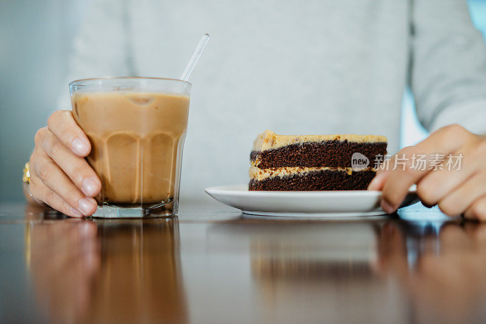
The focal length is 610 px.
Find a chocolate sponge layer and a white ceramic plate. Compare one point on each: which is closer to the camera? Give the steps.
Chocolate sponge layer: at (318, 154), depth ≈ 52.2 cm
White ceramic plate: at (304, 201), depth ≈ 40.6 cm
Compare the depths: 40.6 < 52.2
Closer: white ceramic plate
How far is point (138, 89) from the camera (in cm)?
41.8
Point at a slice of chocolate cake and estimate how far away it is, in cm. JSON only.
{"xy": [314, 162], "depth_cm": 52.3}
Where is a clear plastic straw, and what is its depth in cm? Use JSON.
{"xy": [195, 57], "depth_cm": 46.6}
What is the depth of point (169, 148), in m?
0.44
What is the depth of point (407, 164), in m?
0.41
